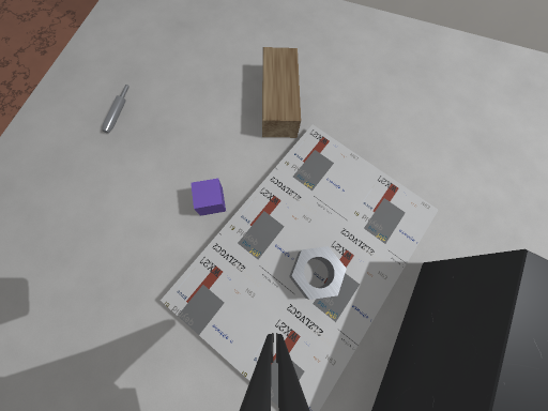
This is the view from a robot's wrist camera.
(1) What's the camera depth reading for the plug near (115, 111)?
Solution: Approximately 10.3 inches.
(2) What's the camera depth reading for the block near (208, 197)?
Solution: Approximately 8.8 inches.
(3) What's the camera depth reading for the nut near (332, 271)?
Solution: Approximately 8.2 inches.
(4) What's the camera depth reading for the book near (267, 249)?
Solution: Approximately 8.9 inches.
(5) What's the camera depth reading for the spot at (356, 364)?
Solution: Approximately 8.3 inches.
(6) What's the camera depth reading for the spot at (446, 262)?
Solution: Approximately 8.1 inches.
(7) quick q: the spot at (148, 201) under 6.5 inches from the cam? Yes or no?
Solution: No.
